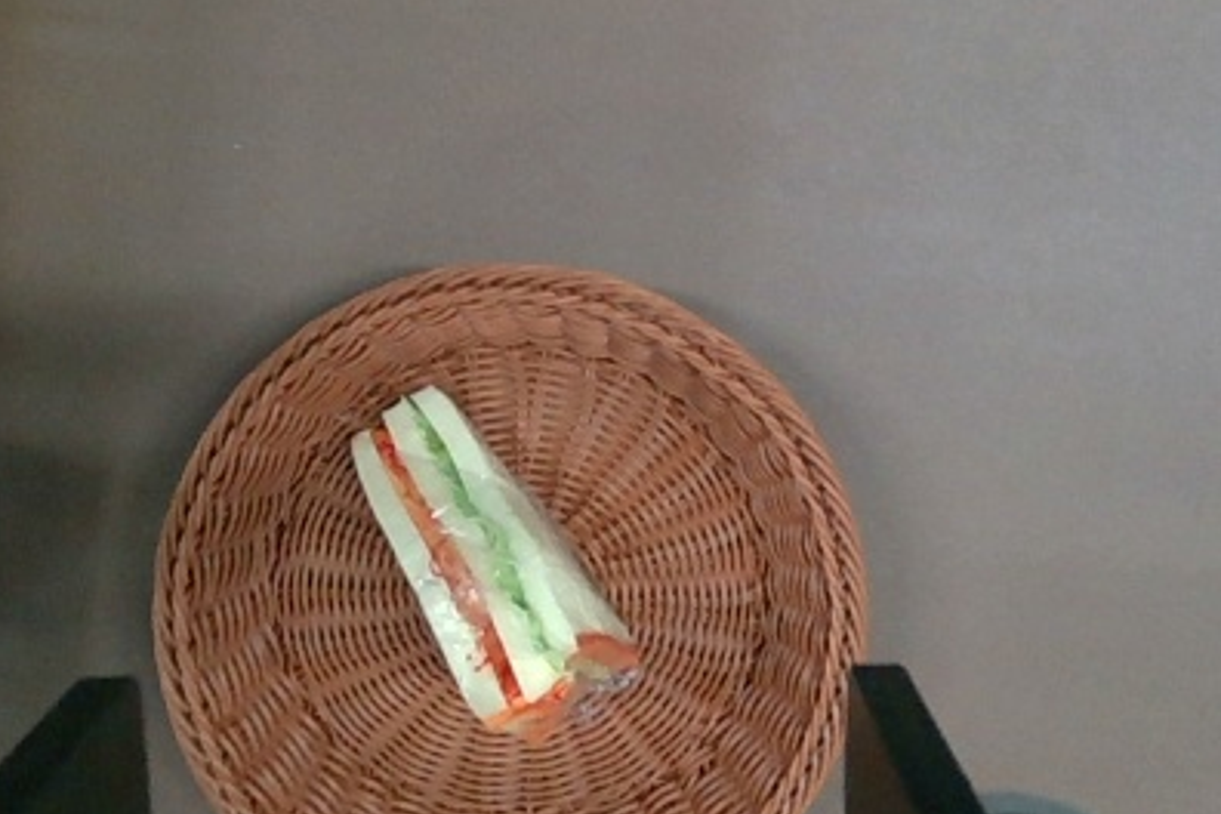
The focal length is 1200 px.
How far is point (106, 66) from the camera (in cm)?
53.2
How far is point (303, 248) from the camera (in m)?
0.538
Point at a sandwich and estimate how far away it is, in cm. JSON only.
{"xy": [534, 642], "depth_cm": 42.8}
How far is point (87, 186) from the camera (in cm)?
53.5
